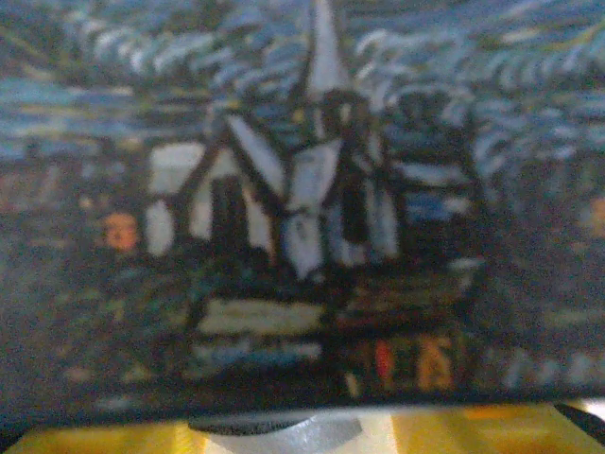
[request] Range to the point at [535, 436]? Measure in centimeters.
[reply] 5.7 cm.
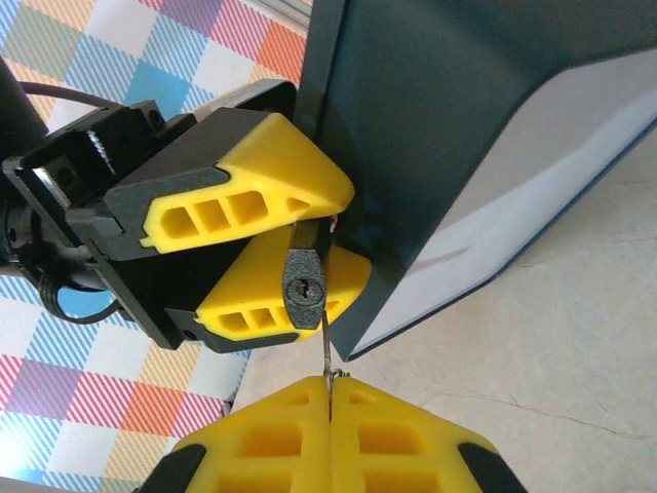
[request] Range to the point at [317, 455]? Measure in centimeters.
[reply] 6.1 cm.
